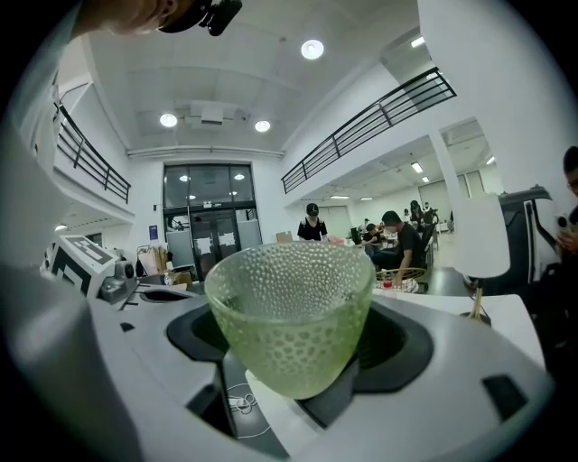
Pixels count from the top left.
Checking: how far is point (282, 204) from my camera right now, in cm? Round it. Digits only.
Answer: 601
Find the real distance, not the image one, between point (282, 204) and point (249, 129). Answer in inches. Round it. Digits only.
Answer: 135
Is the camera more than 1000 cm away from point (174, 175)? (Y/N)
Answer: N.
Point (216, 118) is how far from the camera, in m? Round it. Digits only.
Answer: 3.09
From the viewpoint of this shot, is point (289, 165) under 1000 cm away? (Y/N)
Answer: Y.
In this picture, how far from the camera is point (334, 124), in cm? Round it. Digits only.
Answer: 339
